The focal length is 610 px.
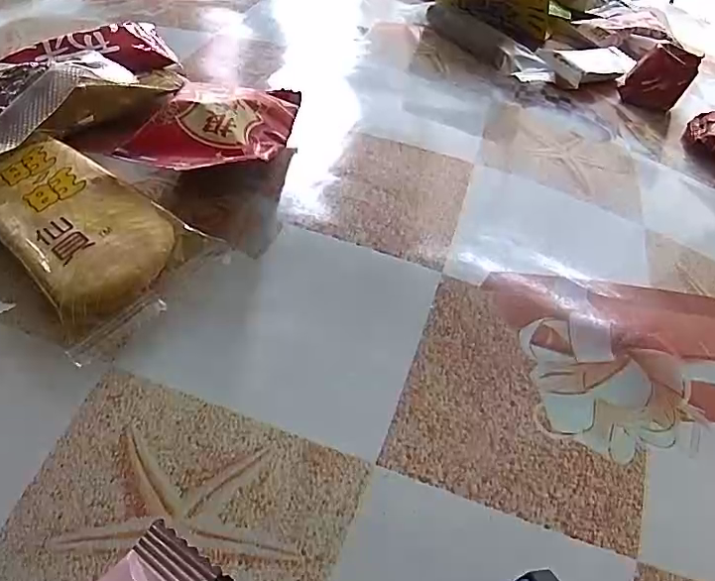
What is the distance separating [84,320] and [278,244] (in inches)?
2.23

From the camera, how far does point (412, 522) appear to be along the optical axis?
118 millimetres

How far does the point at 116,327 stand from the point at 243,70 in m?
0.146

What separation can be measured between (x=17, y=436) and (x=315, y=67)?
195 millimetres

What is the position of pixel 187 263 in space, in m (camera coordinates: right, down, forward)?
(-0.045, -0.008, 0.159)

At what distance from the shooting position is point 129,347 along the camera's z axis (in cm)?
13.8

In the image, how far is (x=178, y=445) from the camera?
122 millimetres

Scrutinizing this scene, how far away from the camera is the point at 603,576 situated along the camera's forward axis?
115mm

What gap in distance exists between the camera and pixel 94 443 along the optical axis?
119 mm

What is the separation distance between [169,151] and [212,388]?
75 millimetres

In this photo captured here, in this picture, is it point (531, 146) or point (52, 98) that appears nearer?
point (52, 98)

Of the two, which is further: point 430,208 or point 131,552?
point 430,208

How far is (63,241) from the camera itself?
0.142 meters

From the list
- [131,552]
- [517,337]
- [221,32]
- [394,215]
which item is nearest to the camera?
[131,552]

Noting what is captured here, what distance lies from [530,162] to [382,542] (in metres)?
0.157

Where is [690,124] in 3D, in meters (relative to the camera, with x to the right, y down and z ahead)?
(0.177, -0.093, 0.282)

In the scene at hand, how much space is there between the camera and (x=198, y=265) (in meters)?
0.159

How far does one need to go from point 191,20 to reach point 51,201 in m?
0.175

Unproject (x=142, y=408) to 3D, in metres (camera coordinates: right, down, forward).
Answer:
(-0.047, 0.026, 0.127)

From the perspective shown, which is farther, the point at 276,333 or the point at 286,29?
the point at 286,29

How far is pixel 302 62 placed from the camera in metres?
0.255

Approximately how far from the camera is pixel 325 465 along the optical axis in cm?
12.4

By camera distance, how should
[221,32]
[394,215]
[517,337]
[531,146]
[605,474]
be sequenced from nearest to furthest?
[605,474] → [517,337] → [394,215] → [531,146] → [221,32]
